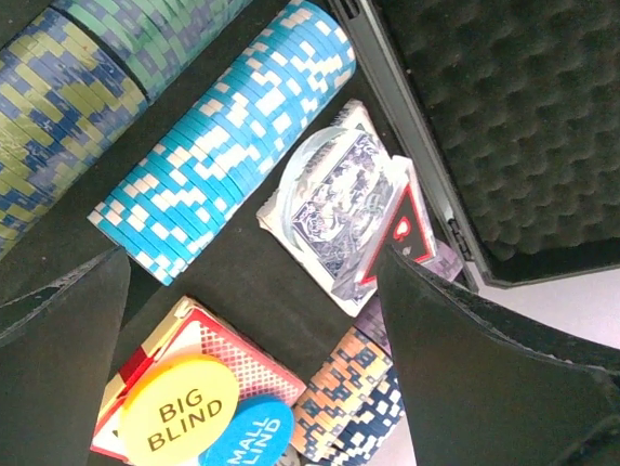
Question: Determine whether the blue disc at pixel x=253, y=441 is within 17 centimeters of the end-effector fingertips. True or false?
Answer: true

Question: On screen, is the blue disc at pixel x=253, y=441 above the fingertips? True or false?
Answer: false

